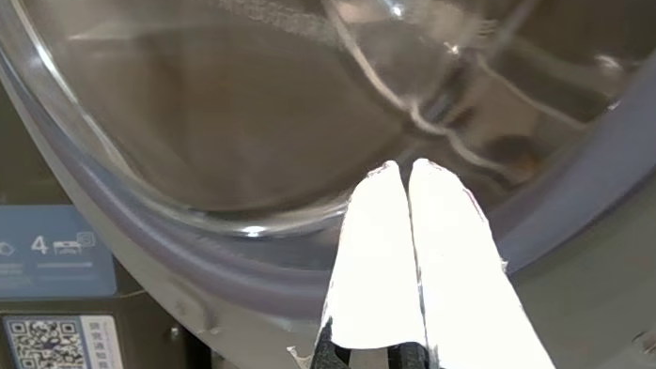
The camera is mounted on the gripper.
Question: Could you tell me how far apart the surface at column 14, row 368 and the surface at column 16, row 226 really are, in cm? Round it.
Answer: 17cm

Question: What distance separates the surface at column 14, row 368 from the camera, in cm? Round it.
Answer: 60cm

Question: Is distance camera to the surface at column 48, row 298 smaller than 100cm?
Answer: yes

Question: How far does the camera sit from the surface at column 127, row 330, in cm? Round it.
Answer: 59cm

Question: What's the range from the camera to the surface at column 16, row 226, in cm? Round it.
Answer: 53cm

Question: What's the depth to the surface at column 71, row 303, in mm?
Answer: 569mm

